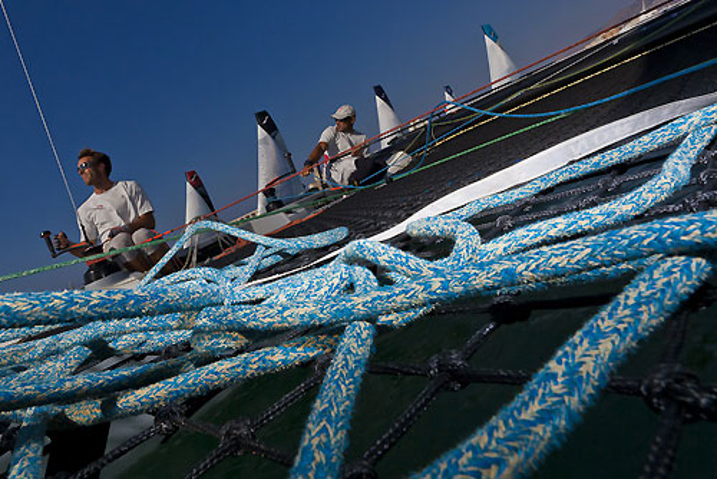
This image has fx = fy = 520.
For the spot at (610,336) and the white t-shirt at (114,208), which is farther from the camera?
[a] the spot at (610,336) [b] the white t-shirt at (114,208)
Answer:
b
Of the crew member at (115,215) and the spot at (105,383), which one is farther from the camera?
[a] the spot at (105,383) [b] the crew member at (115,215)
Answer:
b
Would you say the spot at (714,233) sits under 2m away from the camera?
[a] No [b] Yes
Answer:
b
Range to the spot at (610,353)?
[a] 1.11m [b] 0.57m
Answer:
a
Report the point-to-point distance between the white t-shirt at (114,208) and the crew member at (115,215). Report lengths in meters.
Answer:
0.06m.
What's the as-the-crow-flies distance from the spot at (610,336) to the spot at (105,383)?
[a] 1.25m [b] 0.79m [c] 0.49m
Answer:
a
